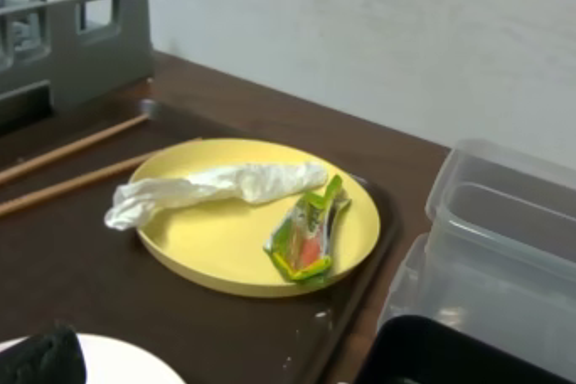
[request] does the yellow plate @ (206, 238) fall within 50 centimeters of gripper tips
[reply] Yep
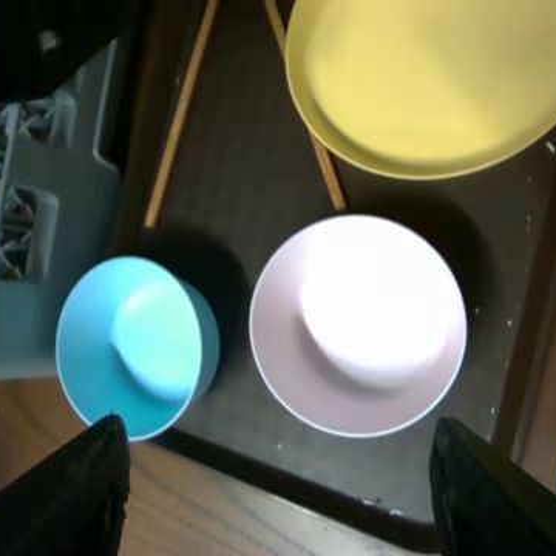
[request] does the yellow plate @ (434, 82) fall within 20 centimeters of gripper tips
[reply] Nope
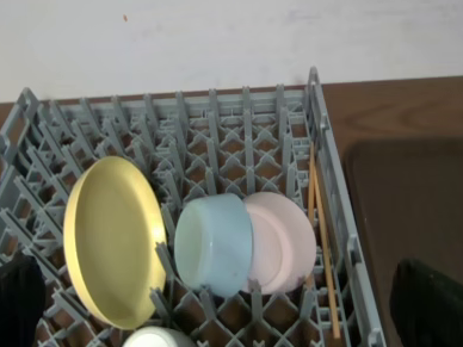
[request] does the yellow plate @ (115, 231) fall within 30 centimeters of gripper tips
[reply] Nope
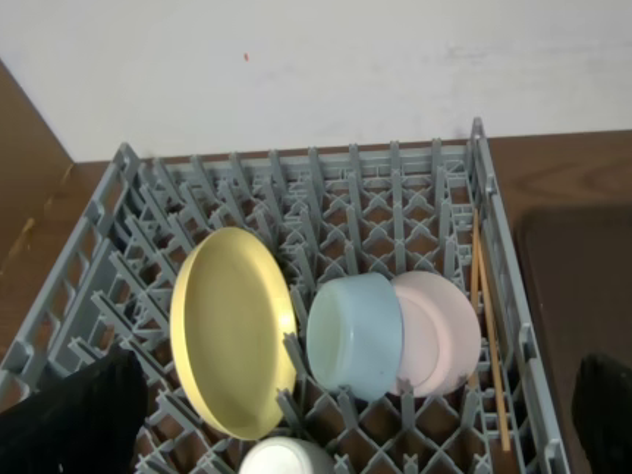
[request] does the yellow plate @ (233, 320) fall within 16 centimeters of gripper tips
[reply] Nope
